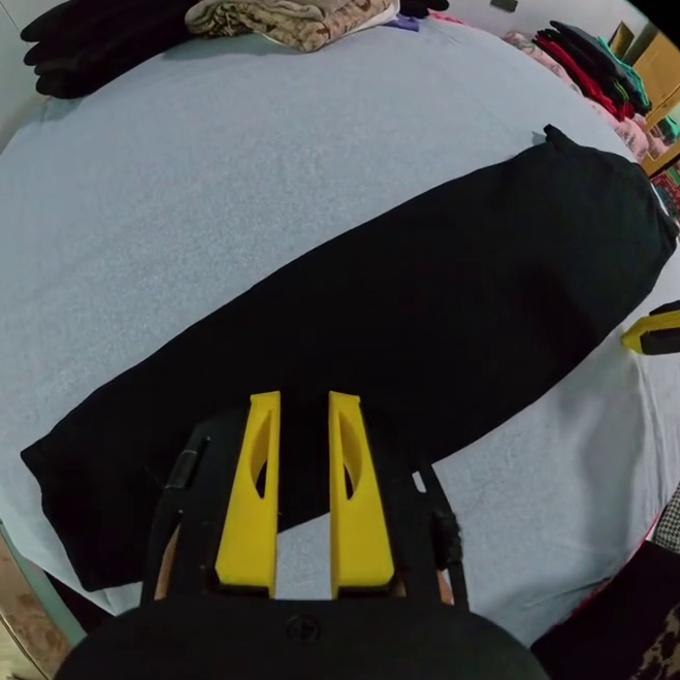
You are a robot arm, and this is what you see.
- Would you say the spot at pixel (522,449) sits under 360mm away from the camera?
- yes
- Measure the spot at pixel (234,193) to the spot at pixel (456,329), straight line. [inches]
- 8in
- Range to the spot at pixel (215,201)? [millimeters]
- 223mm
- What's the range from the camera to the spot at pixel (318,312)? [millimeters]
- 194mm
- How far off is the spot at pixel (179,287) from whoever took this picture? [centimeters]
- 20cm
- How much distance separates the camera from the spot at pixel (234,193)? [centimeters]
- 23cm
